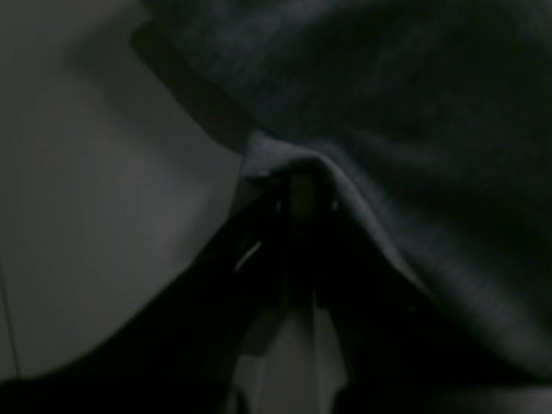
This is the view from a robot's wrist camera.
Tell me the distance from the viewpoint to the surface at 249,175. Reply in plain English.
Answer:
Measured from the camera, the surface at 249,175 is 0.103 m away.
How far does the surface at 28,265 lie from the point of view of this shot? Reply in plain English.
Answer:
The picture puts the surface at 28,265 at a depth of 0.096 m.
How far does the surface at 187,223 lie from the point of view of this shot? Reply in plain English.
Answer:
The camera depth at the surface at 187,223 is 0.101 m.
Depth to the surface at 41,90, please. Reply in plain English.
Answer:
The camera is separated from the surface at 41,90 by 0.105 m.
What's the depth of the surface at 38,285 in this frame? Reply in plain English.
Answer:
From the lens, the surface at 38,285 is about 0.095 m away.
What's the camera's distance to the surface at 295,126? Reply in plain English.
Answer:
Measured from the camera, the surface at 295,126 is 0.103 m away.
I want to know how far the surface at 30,311 is from the camera. Reply in plain English.
Answer:
The distance between the lens and the surface at 30,311 is 0.093 m.
